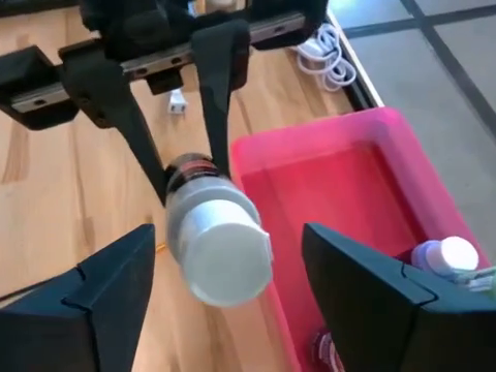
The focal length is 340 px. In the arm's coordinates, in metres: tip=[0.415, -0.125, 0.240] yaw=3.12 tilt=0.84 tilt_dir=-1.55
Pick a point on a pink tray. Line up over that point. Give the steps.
Pink tray: at (331, 176)
Spot straight below the gripper: (237, 240)
Offset right in the picture ≈ 0.124 m
Offset up in the picture ≈ 0.152 m
Picture right, in the arm's axes = (cos(yaw), sin(yaw)) = (cos(3.12), sin(3.12)) = (-1.000, 0.022)
Picture up, in the arm's axes = (-sin(yaw), cos(yaw)) = (-0.022, -1.000)
Move = offset right × picture right + offset up × picture up = 0.124 × (-1.000, 0.022) + 0.152 × (-0.022, -1.000) = (-0.127, -0.149) m
New position = tip + move = (0.415, -0.125) + (-0.127, -0.149) = (0.288, -0.274) m
Distance to move = √((-0.127)² + (-0.149)²) = 0.196 m
Lined up to begin with (within 0.02 m)? 0.196 ≥ 0.02, so no
